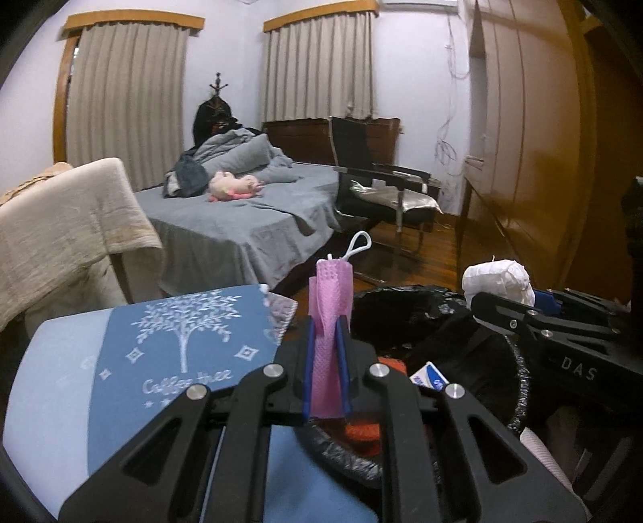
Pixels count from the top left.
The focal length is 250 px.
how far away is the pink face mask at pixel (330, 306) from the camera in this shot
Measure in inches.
4.8 inches
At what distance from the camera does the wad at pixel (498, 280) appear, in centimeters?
12.9 centimeters
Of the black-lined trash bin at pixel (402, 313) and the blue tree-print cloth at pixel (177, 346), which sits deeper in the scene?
the black-lined trash bin
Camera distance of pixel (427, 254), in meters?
1.815 meters
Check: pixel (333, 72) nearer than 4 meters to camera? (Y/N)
Y
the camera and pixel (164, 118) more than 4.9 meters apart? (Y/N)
N
